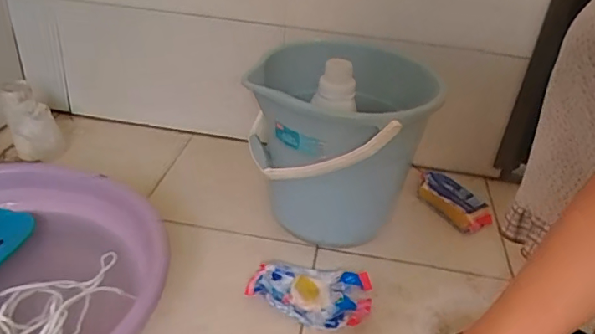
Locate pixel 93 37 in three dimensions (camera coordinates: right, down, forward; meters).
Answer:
(-0.437, -0.277, 1.056)

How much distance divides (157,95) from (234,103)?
0.627 ft

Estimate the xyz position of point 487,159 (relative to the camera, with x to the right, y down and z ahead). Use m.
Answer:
(0.364, -0.014, 0.959)

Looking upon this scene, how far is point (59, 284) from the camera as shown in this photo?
1.881 feet

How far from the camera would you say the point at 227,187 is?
0.876m

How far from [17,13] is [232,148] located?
1.785 feet

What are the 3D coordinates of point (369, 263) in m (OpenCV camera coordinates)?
(0.108, 0.145, 0.751)

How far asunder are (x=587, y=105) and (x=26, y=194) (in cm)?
66.9

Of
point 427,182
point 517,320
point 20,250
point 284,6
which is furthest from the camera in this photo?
point 427,182

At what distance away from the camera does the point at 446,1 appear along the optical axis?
0.736 m

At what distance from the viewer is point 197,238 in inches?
30.92

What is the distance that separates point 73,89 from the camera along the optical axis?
1.052 m

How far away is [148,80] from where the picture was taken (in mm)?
1040

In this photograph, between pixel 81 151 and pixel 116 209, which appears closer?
pixel 116 209

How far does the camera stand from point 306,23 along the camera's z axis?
863 millimetres

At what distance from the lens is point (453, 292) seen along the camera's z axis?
0.734m

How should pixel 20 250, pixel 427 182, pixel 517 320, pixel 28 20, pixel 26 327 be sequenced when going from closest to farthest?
pixel 517 320, pixel 26 327, pixel 20 250, pixel 427 182, pixel 28 20

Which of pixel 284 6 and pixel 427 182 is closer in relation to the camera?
pixel 284 6

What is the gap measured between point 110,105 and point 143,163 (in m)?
0.165

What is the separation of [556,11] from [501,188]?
34.6 centimetres

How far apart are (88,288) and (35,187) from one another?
0.612 ft

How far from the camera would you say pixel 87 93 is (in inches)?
41.70

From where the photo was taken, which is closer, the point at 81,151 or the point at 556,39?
the point at 556,39
